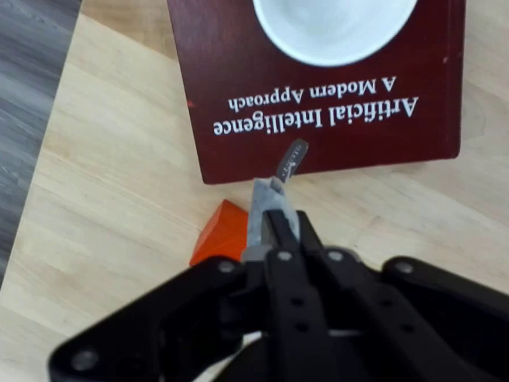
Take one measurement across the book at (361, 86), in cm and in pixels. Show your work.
Physical size: about 19.6 cm
Edges: (184, 86), (461, 86)
Size in the image = 461 - 184 = 277 px
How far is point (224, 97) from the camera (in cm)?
31.9
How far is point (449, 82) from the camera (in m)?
0.291
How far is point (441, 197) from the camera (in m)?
0.359
